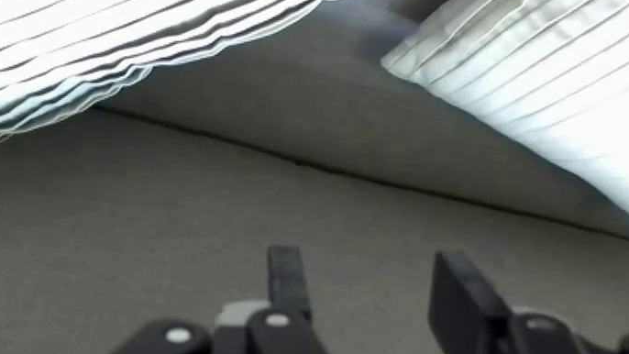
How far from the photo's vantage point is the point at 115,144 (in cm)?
47.7

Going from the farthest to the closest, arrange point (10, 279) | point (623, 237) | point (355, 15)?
point (623, 237), point (355, 15), point (10, 279)

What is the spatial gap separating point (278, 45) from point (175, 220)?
14.0 centimetres

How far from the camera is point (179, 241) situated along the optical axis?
43.9 centimetres

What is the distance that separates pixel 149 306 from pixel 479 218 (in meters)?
0.296

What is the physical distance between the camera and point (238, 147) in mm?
521

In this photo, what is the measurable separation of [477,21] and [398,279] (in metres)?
0.180

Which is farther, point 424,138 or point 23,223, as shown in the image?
point 424,138

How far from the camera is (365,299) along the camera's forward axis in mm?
465

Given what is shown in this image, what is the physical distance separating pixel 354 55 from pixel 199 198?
148mm

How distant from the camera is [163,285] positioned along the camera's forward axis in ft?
1.348

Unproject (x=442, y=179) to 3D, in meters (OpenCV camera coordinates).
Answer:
(0.101, 0.003, 0.556)

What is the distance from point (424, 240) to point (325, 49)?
16.5 centimetres

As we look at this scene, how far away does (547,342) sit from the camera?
0.411 feet

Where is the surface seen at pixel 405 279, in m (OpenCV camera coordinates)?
(0.065, 0.074, 0.492)

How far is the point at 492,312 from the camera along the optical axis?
0.460ft

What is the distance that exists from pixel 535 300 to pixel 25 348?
0.367 meters

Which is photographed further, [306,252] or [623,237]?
[623,237]

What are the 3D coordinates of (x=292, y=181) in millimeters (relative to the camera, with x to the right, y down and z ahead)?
(-18, 3, 522)

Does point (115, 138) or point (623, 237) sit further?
point (623, 237)

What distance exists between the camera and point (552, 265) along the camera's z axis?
56.3 centimetres

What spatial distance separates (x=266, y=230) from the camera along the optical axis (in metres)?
0.477

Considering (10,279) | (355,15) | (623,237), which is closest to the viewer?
(10,279)
